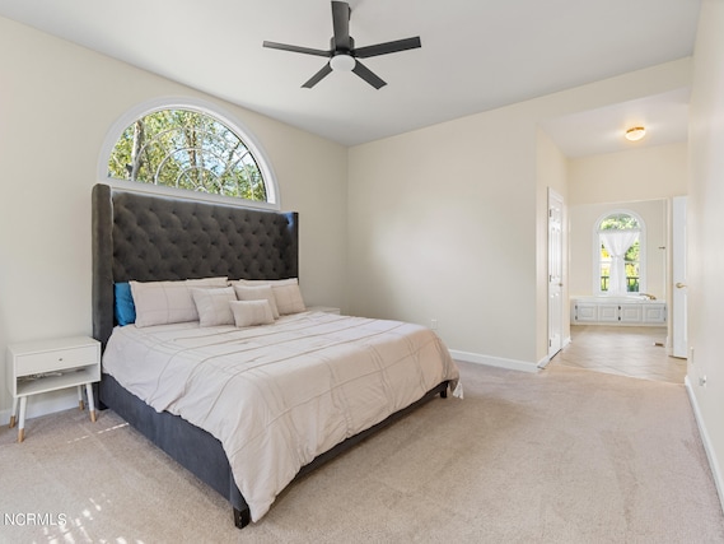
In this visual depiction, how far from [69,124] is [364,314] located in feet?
13.0

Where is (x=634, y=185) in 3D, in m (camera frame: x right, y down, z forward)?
(3.59, -1.14, 4.80)

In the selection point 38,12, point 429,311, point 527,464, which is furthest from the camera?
point 429,311

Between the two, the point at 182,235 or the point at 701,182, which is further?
the point at 182,235

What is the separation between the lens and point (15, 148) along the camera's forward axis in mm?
2717

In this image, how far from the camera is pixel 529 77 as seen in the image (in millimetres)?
3456

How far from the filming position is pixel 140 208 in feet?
10.8

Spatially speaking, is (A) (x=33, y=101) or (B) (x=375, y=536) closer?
(B) (x=375, y=536)

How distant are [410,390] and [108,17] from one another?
11.4 ft

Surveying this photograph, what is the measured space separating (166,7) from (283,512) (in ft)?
10.6

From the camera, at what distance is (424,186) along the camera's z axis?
4.79 meters

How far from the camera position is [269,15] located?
2608 mm

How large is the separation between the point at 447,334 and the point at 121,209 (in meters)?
3.76

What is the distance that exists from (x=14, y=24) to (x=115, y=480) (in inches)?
130

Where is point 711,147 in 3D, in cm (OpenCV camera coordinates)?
(214, -76, 223)

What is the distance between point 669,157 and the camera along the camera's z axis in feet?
15.0

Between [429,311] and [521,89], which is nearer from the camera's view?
[521,89]

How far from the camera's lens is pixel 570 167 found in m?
5.29

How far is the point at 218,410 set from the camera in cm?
176

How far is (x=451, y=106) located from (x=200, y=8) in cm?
266

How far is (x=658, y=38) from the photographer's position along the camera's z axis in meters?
2.87

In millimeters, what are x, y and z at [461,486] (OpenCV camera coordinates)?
(531, 1144, 1943)

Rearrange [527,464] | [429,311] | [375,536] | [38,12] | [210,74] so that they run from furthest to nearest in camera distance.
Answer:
[429,311], [210,74], [38,12], [527,464], [375,536]
